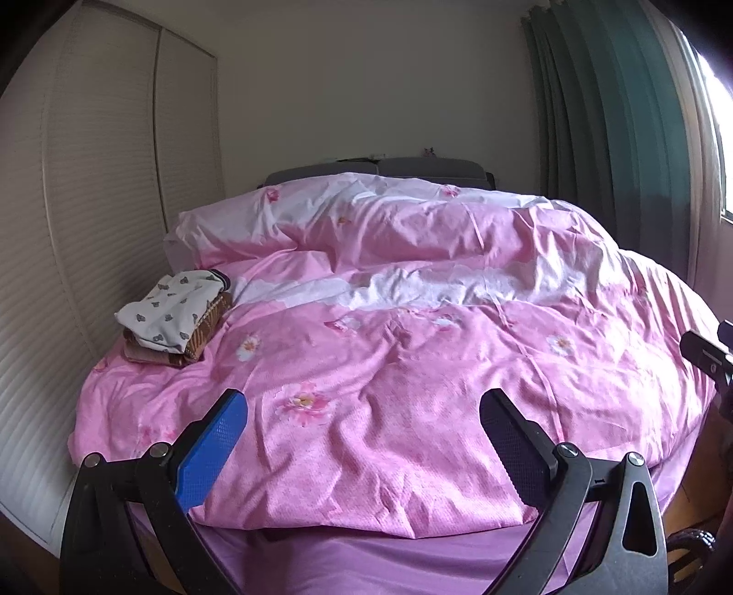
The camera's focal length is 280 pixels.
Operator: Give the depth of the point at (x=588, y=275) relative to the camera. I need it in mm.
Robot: 523 millimetres.
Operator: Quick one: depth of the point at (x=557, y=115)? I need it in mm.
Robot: 1481 millimetres.
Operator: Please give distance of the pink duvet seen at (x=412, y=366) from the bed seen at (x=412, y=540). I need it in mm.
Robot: 257 millimetres.
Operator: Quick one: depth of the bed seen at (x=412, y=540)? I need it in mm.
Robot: 225 millimetres.
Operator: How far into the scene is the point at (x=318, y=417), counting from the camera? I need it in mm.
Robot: 360 millimetres.
